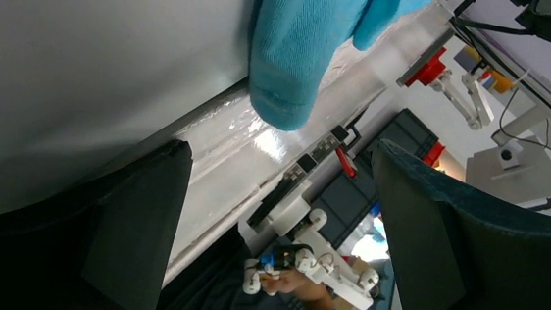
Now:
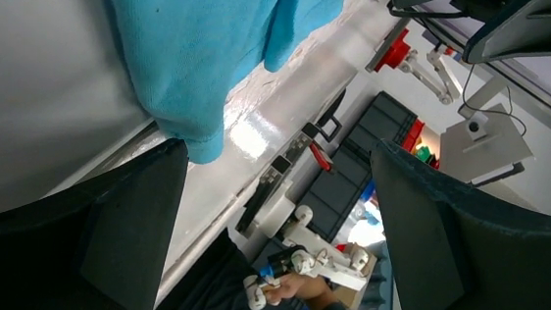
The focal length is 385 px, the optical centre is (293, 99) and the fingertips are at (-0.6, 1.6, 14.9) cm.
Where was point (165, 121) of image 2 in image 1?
[266, 75]
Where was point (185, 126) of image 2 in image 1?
[287, 83]
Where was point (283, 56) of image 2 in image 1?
[377, 33]
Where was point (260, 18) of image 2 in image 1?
out of view
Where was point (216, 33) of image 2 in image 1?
out of view
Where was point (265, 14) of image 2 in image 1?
out of view
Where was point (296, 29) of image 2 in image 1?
[397, 7]
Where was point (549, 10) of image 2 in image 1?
out of view
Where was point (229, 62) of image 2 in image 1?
[344, 23]
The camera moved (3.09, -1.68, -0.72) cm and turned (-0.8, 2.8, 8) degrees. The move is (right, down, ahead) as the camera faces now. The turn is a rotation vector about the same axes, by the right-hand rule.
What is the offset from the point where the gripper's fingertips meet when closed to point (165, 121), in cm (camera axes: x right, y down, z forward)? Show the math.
Match in image 1: (266, 75)
Lens distortion: small
With the camera's turn undone = (266, 75) rotated by (0.8, -2.8, -8) degrees = (244, 75)
Disparity in x = 244 - 165 = 79 px
Pixels from centre = 244 - 293 = -49 px
Depth = (focal length * move right - pixels from centre * move ahead) / disparity = (385 * 3.09 - (-49) * (-0.72)) / 79 = (1189.65 - 35.28) / 79 = 1154.37 / 79 = 14.6 cm
Right of the camera = (x - centre x) * depth / focal length = (165 - 293) * 14.6 / 385 = -4.9 cm
Down from the camera = (y - centre y) * depth / focal length = (121 - 99) * 14.6 / 385 = 0.8 cm
From the fingertips = (right, down, depth) - fingertips = (-4.9, 0.8, 14.6) - (-0.6, 1.6, 14.9) = (-4.3, -0.8, -0.3) cm
Between the fingers? maybe
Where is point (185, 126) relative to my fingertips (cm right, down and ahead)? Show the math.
Match in image 1: (287, 83)
Lens distortion: small
With the camera's turn undone = (287, 83) rotated by (0.8, -2.8, -8) degrees = (266, 80)
Disparity in x = 266 - 185 = 81 px
Pixels from centre = 266 - 293 = -27 px
Depth = (focal length * move right - pixels from centre * move ahead) / disparity = (385 * 3.09 - (-27) * (-0.72)) / 81 = (1189.65 - 19.44) / 81 = 1170.21 / 81 = 14.4 cm
Right of the camera = (x - centre x) * depth / focal length = (185 - 293) * 14.4 / 385 = -4.0 cm
Down from the camera = (y - centre y) * depth / focal length = (126 - 99) * 14.4 / 385 = 1.0 cm
From the fingertips = (right, down, depth) - fingertips = (-4.0, 1.0, 14.4) - (-0.6, 1.6, 14.9) = (-3.4, -0.6, -0.5) cm
Between the fingers? maybe
